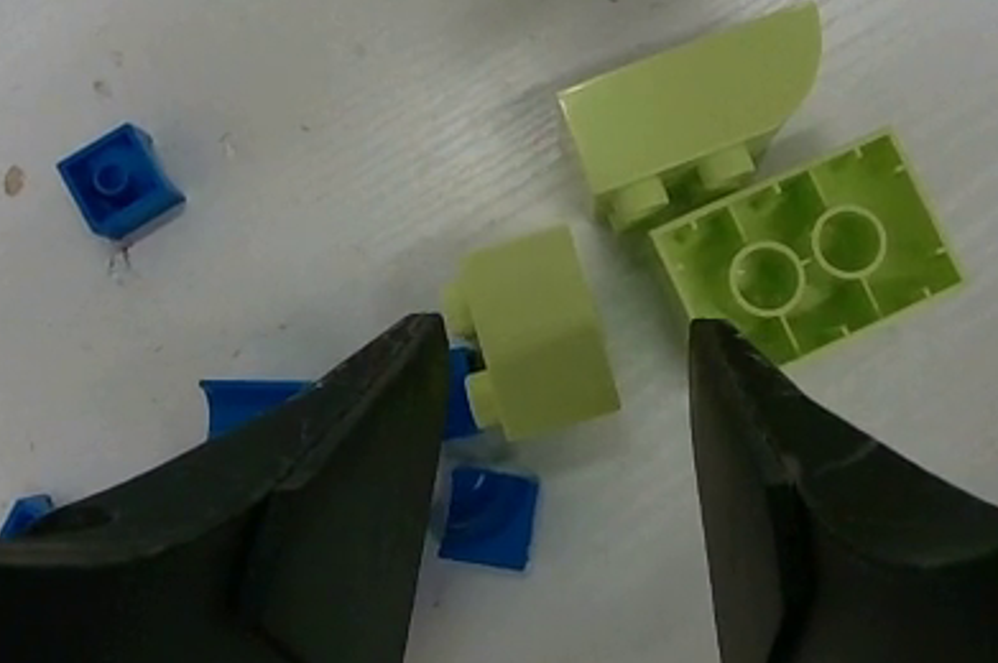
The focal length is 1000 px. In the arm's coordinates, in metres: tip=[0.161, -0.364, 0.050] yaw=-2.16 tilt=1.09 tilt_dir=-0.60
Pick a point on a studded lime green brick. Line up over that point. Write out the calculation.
Studded lime green brick: pixel (519, 299)
Spot straight below the gripper: (580, 346)
Gap right in the picture ≈ -0.011 m
Gap up in the picture ≈ 0.007 m
Picture right, in the arm's axes = (cos(yaw), sin(yaw)) = (cos(-2.16), sin(-2.16)) = (-0.556, -0.831)
Picture up, in the arm's axes = (-sin(yaw), cos(yaw)) = (0.831, -0.556)
Move = gap right × picture right + gap up × picture up = -0.011 × (-0.556, -0.831) + 0.007 × (0.831, -0.556) = (0.012, 0.005) m
New position = tip + move = (0.161, -0.364) + (0.012, 0.005) = (0.173, -0.359) m
Distance to move = √(0.012² + 0.005²) = 0.013 m
Lined up already (within 0.02 m)? 0.013 < 0.02, so yes
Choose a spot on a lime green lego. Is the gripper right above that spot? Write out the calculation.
Lime green lego: pixel (672, 128)
Spot straight below the gripper: (580, 346)
Gap right in the picture ≈ 0.014 m
Gap up in the picture ≈ 0.036 m
Picture right, in the arm's axes = (cos(yaw), sin(yaw)) = (cos(-2.16), sin(-2.16)) = (-0.556, -0.831)
Picture up, in the arm's axes = (-sin(yaw), cos(yaw)) = (0.831, -0.556)
Move = gap right × picture right + gap up × picture up = 0.014 × (-0.556, -0.831) + 0.036 × (0.831, -0.556) = (0.022, -0.032) m
New position = tip + move = (0.161, -0.364) + (0.022, -0.032) = (0.183, -0.396) m
Distance to move = √(0.022² + (-0.032)²) = 0.039 m
Lined up (within 0.02 m)? 0.039 ≥ 0.02, so no
